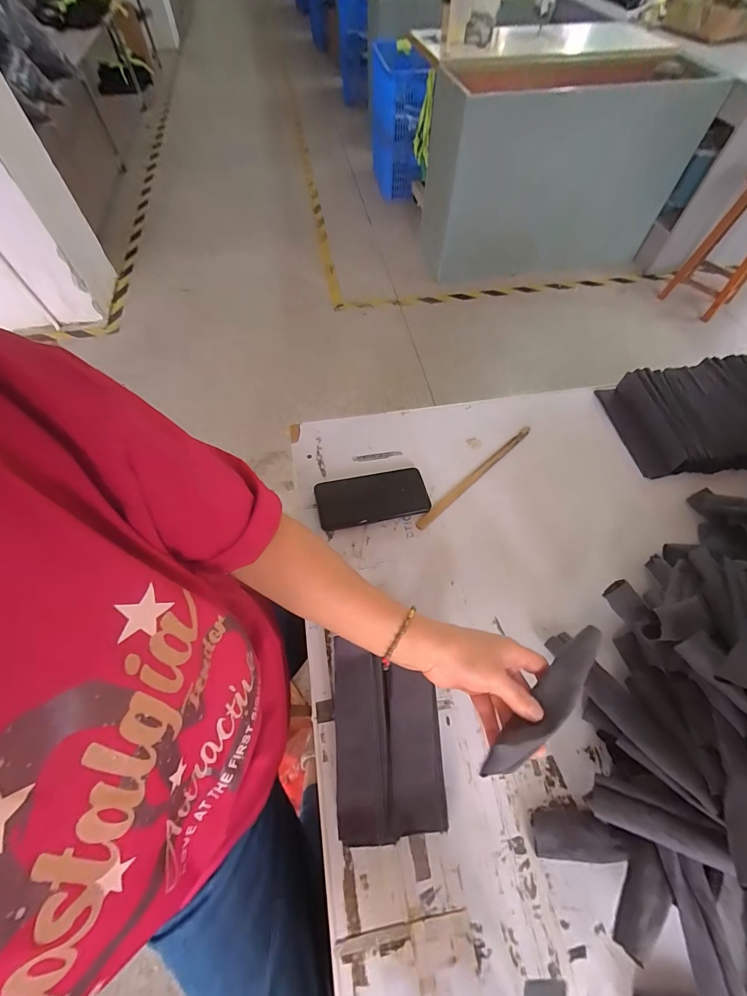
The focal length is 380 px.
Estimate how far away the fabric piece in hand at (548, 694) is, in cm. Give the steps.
Opposite edges: (596, 628), (491, 777)
Physical span across the view ≈ 17.5 cm
Apparent span = √((596 − 491)² + (777 − 628)²) = 182 px
Distance = focal length × physical span ÷ apparent span = 380 × 17.5 ÷ 182 = 36.5 cm
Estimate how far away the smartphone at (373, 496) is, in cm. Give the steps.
Opposite edges: (317, 509), (425, 487)
Physical span across the view ≈ 16.6 cm
Apparent span = √((425 − 317)² + (509 − 487)²) = 110 px
Distance = focal length × physical span ÷ apparent span = 380 × 16.6 ÷ 110 = 57.3 cm
